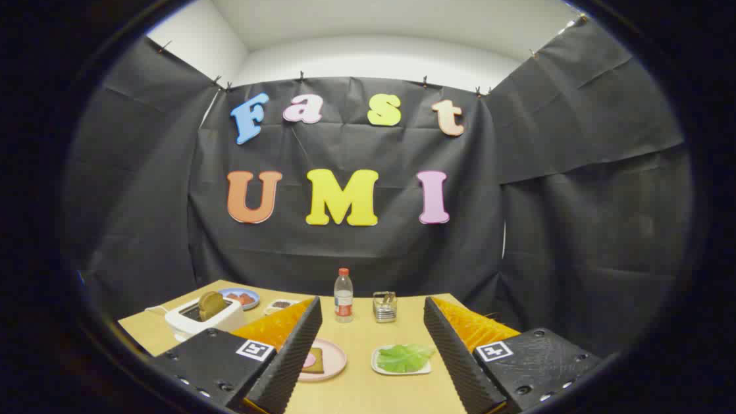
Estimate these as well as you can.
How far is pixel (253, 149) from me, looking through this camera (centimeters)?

It's roughly 103.1 cm from the lens.

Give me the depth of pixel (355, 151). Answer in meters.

It's roughly 1.079 m from the lens.

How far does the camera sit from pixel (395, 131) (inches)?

Looks like 43.5 in.

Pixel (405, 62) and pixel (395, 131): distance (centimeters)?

I get 68.1 cm.

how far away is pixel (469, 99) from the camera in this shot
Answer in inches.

The depth is 43.9 in.

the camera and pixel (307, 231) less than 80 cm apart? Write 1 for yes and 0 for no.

0

